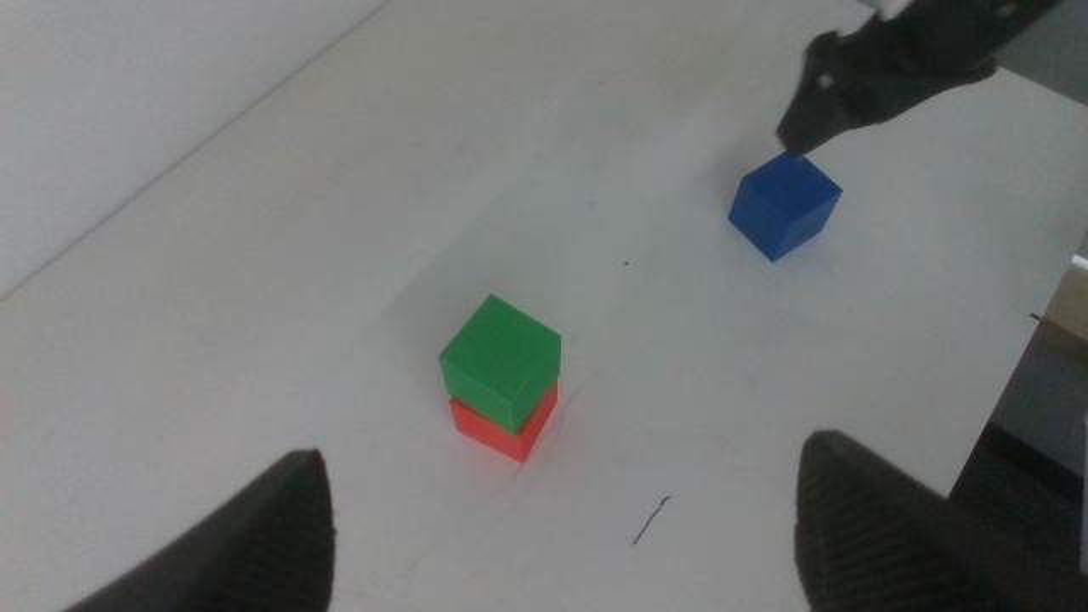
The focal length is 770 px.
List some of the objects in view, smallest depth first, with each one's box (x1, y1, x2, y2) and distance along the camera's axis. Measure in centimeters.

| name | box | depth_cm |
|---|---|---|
| green cube | [439, 296, 561, 432] | 41.5 |
| red cube | [450, 381, 558, 462] | 47.9 |
| blue cube | [729, 153, 842, 262] | 55.0 |

